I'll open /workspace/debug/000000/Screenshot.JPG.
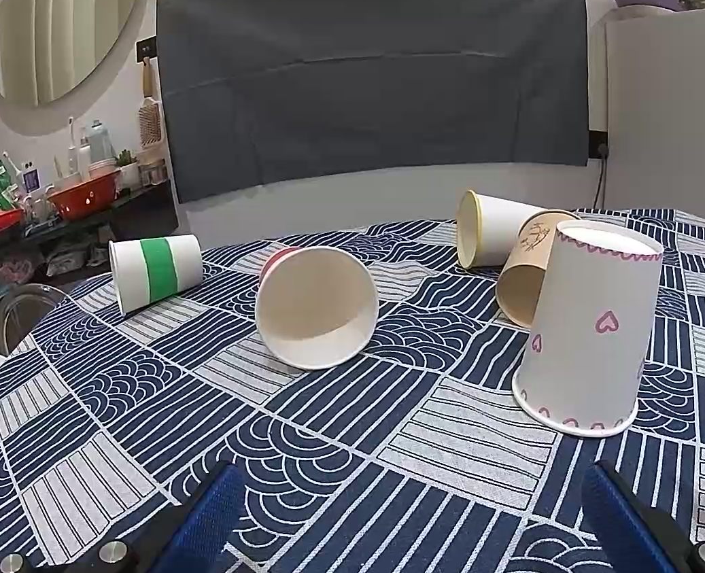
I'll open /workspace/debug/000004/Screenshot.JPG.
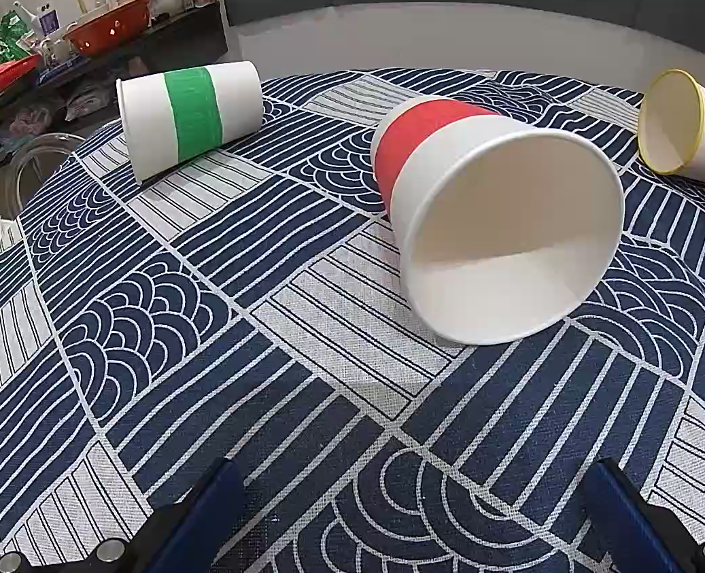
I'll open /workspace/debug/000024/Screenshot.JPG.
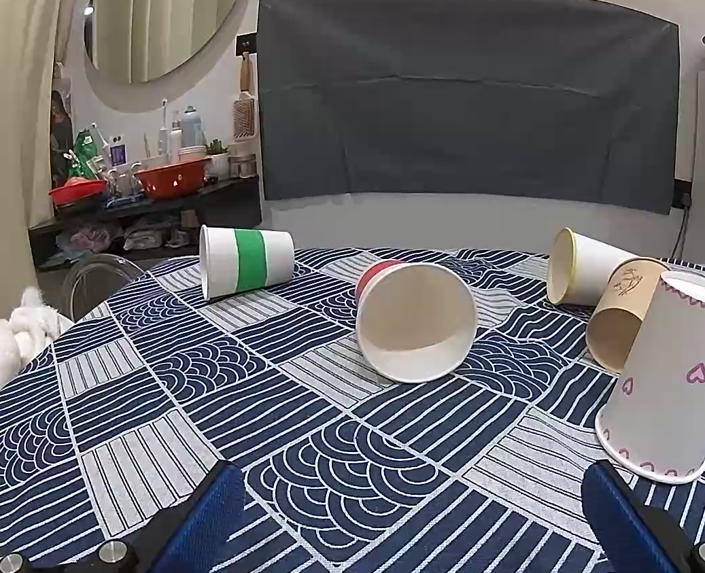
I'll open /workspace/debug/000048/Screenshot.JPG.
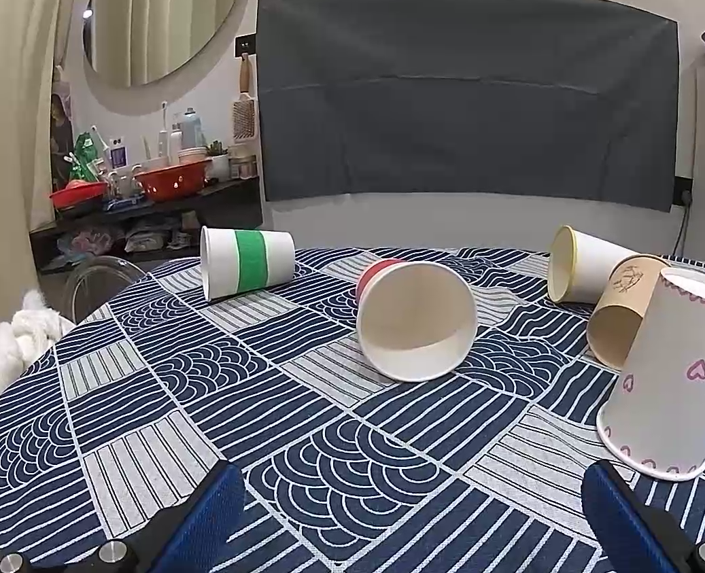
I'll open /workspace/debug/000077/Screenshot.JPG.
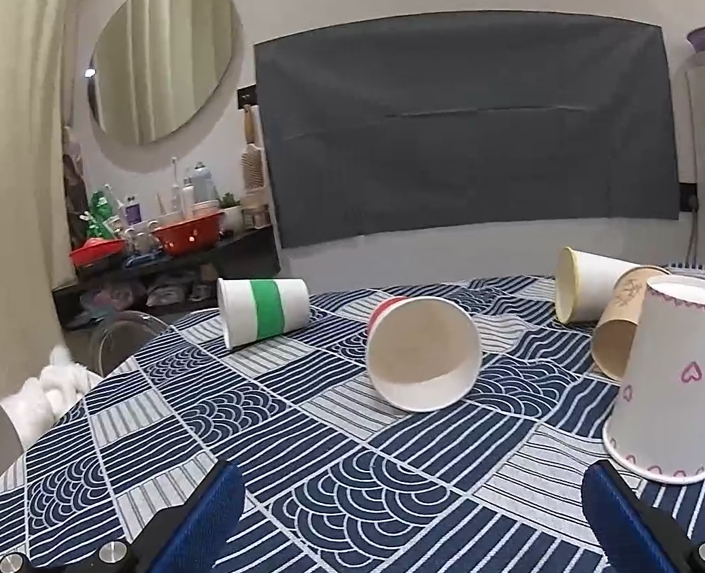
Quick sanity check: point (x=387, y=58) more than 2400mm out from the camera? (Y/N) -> N
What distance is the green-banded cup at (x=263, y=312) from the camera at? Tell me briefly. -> Somewhere near 416mm.
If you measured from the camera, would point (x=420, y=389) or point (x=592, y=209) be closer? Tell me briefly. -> The closer one is point (x=420, y=389).
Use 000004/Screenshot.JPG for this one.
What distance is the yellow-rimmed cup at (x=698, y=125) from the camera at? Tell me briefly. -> Roughly 164mm.
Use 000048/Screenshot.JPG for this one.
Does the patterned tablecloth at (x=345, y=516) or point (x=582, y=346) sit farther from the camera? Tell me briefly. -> That's point (x=582, y=346).
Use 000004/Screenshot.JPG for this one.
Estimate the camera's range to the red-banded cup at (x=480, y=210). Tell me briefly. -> The red-banded cup at (x=480, y=210) sits about 116mm away.
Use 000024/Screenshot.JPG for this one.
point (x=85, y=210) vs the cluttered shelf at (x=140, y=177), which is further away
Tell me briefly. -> Probably point (x=85, y=210).
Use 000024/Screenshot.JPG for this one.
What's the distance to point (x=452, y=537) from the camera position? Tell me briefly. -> Roughly 142mm from the viewpoint.
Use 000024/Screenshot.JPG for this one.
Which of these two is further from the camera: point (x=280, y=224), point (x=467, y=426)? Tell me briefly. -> The farther one is point (x=280, y=224).
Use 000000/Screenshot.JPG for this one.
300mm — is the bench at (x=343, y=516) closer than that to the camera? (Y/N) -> Y
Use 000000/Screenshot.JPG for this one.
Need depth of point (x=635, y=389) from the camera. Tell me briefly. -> Around 165mm.
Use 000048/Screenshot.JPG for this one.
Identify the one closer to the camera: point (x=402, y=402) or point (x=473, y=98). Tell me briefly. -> The closer one is point (x=402, y=402).
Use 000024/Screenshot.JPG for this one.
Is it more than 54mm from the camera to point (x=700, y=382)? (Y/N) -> Y
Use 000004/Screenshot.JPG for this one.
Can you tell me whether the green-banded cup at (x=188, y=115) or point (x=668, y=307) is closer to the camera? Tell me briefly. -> Point (x=668, y=307) is the nearer one.
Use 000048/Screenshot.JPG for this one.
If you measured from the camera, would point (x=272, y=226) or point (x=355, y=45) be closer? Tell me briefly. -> The nearer one is point (x=355, y=45).
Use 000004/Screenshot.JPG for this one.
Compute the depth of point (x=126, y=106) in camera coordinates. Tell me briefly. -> Its depth is about 206mm.
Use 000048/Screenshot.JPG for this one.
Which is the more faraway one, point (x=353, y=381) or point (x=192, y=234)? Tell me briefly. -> I think point (x=192, y=234).
